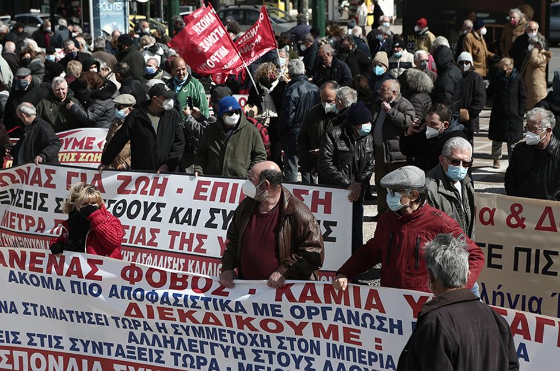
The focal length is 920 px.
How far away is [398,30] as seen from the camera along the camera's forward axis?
40.0 metres

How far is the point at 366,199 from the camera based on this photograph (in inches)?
432

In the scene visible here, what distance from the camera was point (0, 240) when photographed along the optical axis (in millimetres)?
8242

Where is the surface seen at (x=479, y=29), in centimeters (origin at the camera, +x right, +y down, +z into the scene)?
(369, -289, 1713)

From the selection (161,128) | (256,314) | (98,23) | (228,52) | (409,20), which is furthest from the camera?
(98,23)

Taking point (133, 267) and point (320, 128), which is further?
point (320, 128)

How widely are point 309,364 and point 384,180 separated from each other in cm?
122

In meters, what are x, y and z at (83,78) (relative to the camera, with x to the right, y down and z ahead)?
(-2.39, -1.31, 11.24)

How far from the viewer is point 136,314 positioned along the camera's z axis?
606 centimetres

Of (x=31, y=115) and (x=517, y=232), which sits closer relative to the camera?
(x=517, y=232)

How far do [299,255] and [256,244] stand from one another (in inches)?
10.9

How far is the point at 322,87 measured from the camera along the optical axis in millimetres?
9034

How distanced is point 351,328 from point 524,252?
1670 millimetres

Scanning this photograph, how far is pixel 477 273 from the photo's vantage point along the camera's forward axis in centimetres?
518

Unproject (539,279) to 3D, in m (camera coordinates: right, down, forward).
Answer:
(1.79, 0.65, 6.40)

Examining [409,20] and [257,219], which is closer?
[257,219]

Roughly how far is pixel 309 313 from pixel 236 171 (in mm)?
2732

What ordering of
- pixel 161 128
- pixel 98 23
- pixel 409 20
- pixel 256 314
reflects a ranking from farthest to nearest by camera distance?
1. pixel 98 23
2. pixel 409 20
3. pixel 161 128
4. pixel 256 314

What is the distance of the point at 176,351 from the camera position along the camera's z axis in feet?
19.6

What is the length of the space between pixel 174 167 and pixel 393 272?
3.60 meters

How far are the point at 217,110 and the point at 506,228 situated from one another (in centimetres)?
376

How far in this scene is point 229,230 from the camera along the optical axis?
5896 millimetres

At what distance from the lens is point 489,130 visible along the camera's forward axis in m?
12.2
